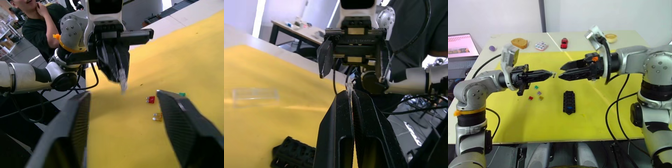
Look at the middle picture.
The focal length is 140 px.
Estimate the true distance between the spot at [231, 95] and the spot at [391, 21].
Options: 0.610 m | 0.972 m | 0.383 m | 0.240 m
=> 0.383 m
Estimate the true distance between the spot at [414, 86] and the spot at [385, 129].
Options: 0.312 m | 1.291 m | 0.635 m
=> 0.312 m
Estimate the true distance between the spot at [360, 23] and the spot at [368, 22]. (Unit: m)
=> 0.009 m
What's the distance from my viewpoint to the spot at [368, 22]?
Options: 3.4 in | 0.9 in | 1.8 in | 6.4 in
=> 6.4 in
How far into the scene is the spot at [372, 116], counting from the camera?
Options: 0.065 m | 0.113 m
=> 0.065 m
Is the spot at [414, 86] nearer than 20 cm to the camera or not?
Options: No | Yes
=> No
